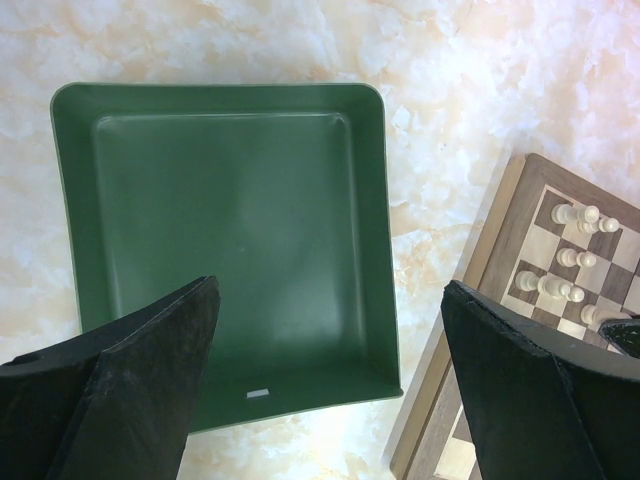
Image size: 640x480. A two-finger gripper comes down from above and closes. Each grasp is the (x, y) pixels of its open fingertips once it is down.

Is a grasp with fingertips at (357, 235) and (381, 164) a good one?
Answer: No

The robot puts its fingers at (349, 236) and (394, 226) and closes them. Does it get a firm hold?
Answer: Yes

